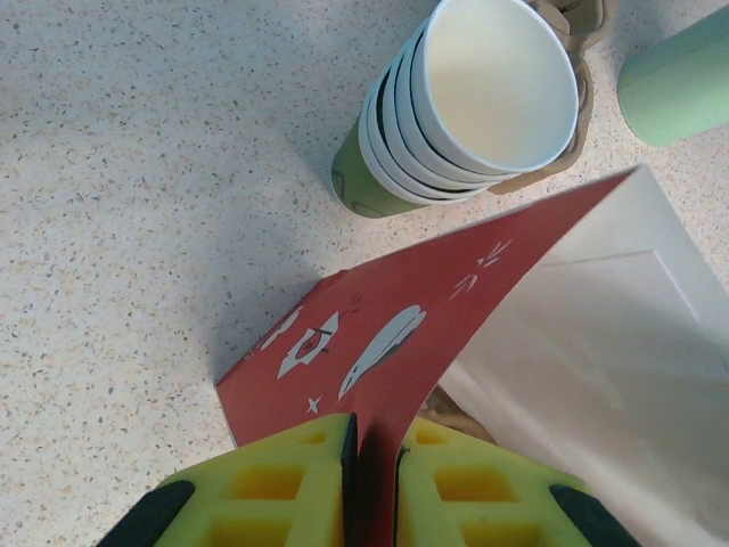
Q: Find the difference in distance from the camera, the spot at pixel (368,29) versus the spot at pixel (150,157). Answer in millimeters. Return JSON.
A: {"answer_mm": 72}
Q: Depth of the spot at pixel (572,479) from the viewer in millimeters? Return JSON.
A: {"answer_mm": 64}
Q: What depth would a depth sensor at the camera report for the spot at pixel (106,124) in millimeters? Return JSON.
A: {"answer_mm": 294}
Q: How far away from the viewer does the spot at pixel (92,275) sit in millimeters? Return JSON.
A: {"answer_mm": 284}
